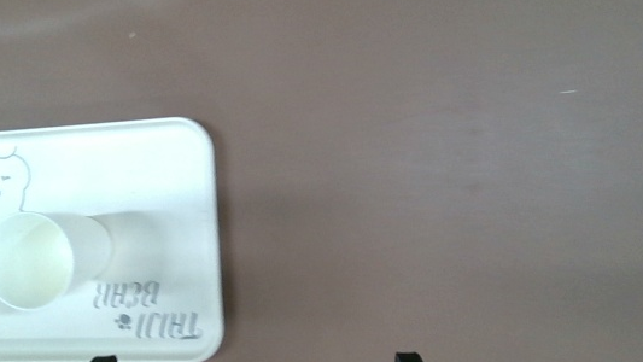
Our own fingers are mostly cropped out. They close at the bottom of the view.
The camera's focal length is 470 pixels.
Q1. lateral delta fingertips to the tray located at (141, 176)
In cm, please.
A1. My estimate is 12.1 centimeters to the left.

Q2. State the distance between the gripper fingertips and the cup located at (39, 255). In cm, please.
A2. I'd put it at 33.0 centimeters.

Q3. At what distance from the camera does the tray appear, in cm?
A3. 42.9 centimeters.

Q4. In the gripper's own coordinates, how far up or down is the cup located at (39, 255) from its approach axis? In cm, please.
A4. It's 2.7 centimeters down.

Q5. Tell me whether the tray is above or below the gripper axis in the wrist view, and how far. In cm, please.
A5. Jog 4.2 centimeters up.

